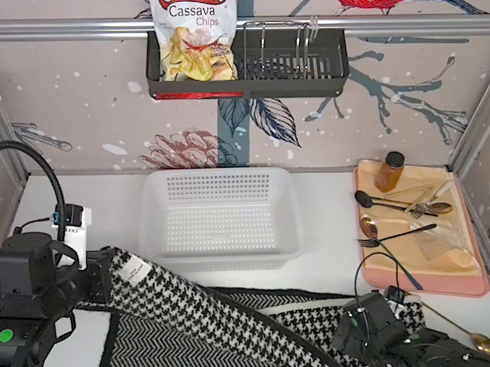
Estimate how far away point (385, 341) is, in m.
0.70
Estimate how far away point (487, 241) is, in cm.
114.1
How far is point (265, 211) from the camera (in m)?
1.14
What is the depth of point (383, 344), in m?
0.70
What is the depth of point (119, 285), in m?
0.80
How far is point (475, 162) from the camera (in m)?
1.20
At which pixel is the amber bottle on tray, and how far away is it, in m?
(388, 175), 1.146 m
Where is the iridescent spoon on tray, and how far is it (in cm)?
(436, 206), 113.3 cm
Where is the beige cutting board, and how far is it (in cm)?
(423, 223), 111.3 cm
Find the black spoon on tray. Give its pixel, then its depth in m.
(362, 198), 1.150 m
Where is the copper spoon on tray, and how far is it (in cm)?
(367, 225), 108.1 cm
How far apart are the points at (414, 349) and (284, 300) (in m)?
0.36
